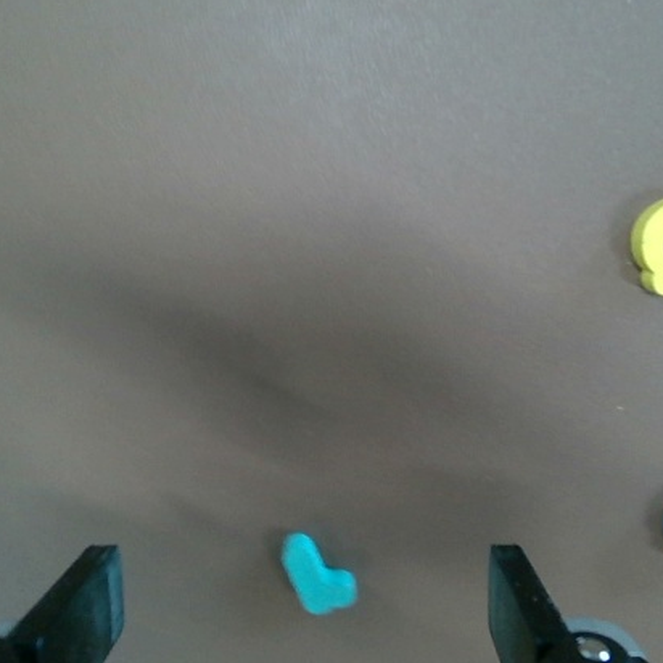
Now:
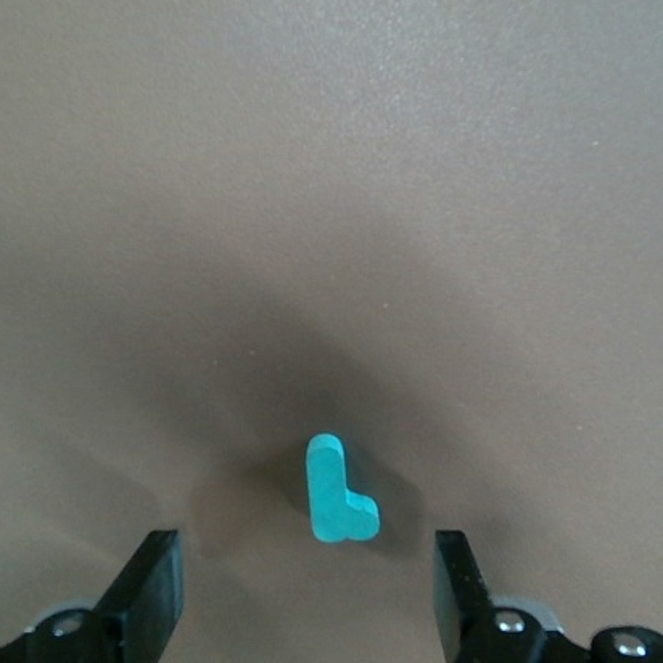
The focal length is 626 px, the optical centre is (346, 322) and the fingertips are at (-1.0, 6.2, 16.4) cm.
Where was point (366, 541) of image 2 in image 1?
[346, 607]
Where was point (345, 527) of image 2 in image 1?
[324, 599]
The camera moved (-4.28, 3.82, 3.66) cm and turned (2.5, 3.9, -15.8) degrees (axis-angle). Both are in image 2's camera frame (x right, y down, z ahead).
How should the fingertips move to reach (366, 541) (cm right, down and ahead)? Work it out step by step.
Same point in image 1: (346, 607)
Lens distortion: small
Without the rotation = (346, 607) rotated by (-2.5, -3.9, 15.8) degrees = (220, 625)
Disparity in x = 220 − 366 = -146 px
Pixels from centre = 220 − 346 = -126 px
Depth = (focal length × move right − pixels from centre × move ahead) / disparity = (626 × (-4.28) − (-126) × 3.66) / (-146) = (-2679.28 − (-461.16)) / (-146) = -2218.12 / (-146) = 15.2 cm
Right of the camera = (x − centre x) × depth / focal length = (366 − 346) × 15.2 / 626 = 0.5 cm
Down from the camera = (y − centre y) × depth / focal length = (541 − 322) × 15.2 / 626 = 5.3 cm
From the fingertips = (right, down, depth) − fingertips = (0.5, 5.3, 15.2) − (-1.0, 6.2, 16.4) = (1.5, -0.9, -1.2) cm
Would closing now pinch that exact spot? yes
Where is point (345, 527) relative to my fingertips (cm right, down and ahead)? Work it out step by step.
Same point in image 1: (324, 599)
Lens distortion: small
Without the rotation = (324, 599) rotated by (-2.5, -3.9, 15.8) degrees = (200, 612)
Disparity in x = 200 − 345 = -145 px
Pixels from centre = 200 − 346 = -146 px
Depth = (focal length × move right − pixels from centre × move ahead) / disparity = (626 × (-4.28) − (-146) × 3.66) / (-145) = (-2679.28 − (-534.36)) / (-145) = -2144.92 / (-145) = 14.8 cm
Right of the camera = (x − centre x) × depth / focal length = (345 − 346) × 14.8 / 626 = 0.0 cm
Down from the camera = (y − centre y) × depth / focal length = (527 − 322) × 14.8 / 626 = 4.8 cm
From the fingertips = (right, down, depth) − fingertips = (0.0, 4.8, 14.8) − (-1.0, 6.2, 16.4) = (1.0, -1.4, -1.6) cm
Would closing now pinch that exact spot? maybe
